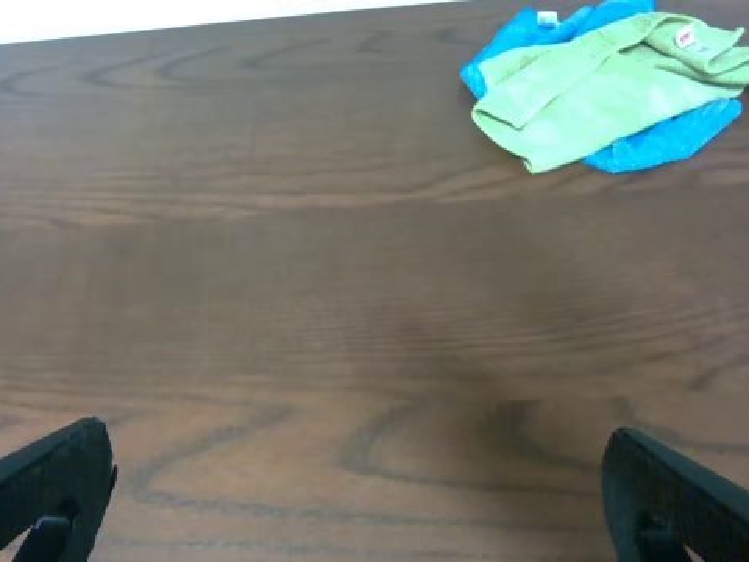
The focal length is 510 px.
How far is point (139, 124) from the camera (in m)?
0.536
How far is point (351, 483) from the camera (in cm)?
30.4
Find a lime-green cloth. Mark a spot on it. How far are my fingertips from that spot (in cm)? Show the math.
Where the fingertips would meet: pixel (351, 464), depth ≈ 9.5 cm
Lime-green cloth: pixel (592, 88), depth ≈ 46.5 cm
Forward = object depth - fingertip depth = 46.5 - 9.5 = 37.0 cm
Right of the fingertips ≈ 22.1 cm
Down from the fingertips ≈ -21.1 cm
Total distance = sqrt(forward^2 + right^2 + down^2) = sqrt(37.0^2 + 22.1^2 + (-21.1)^2) = 48.0 cm
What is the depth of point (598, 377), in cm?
32.9
